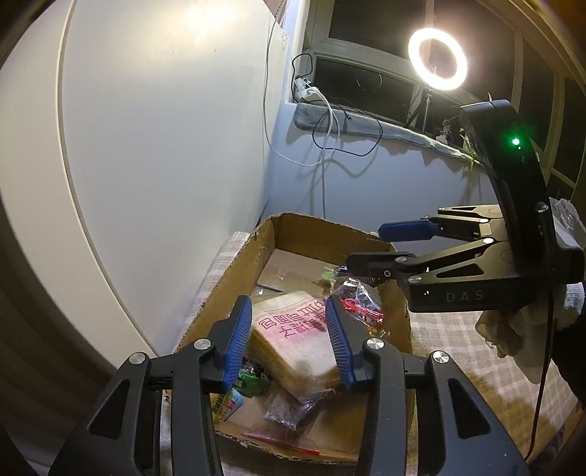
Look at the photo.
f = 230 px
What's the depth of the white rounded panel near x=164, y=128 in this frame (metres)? Maybe 0.134 metres.
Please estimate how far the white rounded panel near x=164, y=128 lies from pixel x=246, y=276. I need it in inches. Roughly 6.6 inches in a straight line.
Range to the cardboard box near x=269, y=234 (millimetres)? 293 millimetres.
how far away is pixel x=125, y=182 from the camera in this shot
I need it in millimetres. It's roughly 110 millimetres from the lens.
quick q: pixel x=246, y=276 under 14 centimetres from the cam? no
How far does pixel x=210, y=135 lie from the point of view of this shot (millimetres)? Roughly 218 millimetres from the viewpoint.
